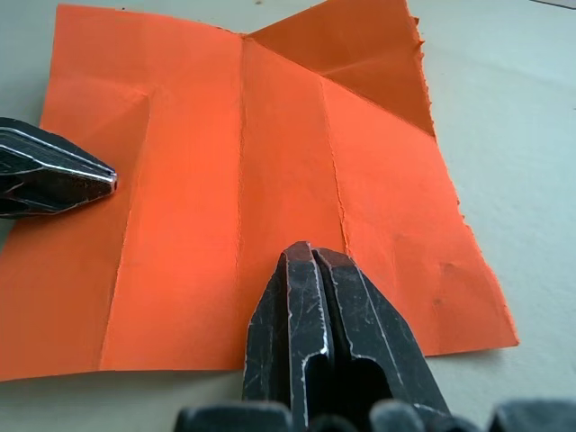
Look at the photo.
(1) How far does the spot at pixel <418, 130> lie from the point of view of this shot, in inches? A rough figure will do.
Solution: 5 in.
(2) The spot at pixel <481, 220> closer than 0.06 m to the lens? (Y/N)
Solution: N.
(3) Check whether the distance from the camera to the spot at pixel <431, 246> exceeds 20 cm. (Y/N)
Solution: N.
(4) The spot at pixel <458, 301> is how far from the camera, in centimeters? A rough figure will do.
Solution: 10 cm.
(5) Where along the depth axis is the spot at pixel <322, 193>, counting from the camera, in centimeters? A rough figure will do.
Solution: 12 cm.
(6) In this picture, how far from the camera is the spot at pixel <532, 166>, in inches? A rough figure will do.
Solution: 5 in.
